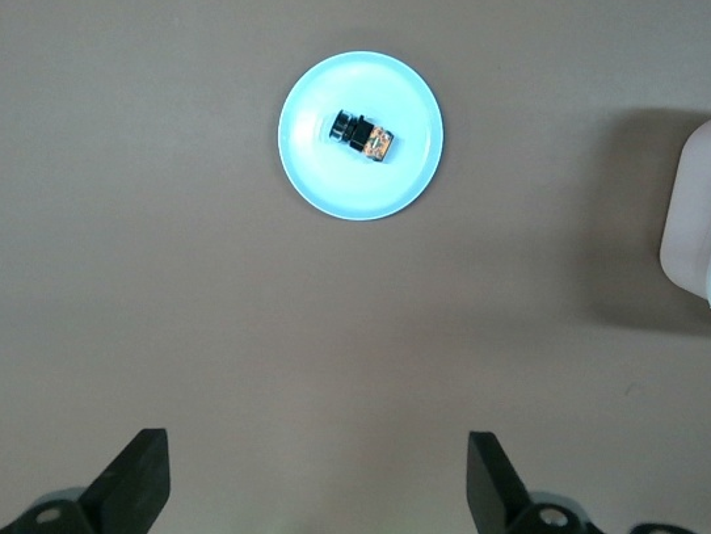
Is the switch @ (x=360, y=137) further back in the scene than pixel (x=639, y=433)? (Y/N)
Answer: N.
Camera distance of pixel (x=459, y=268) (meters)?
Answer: 0.612
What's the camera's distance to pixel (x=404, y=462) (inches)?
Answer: 26.1
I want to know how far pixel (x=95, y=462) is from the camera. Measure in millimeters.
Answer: 677
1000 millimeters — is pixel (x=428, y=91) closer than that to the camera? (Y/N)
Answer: Y.
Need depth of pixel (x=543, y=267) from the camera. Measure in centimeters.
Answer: 60.9
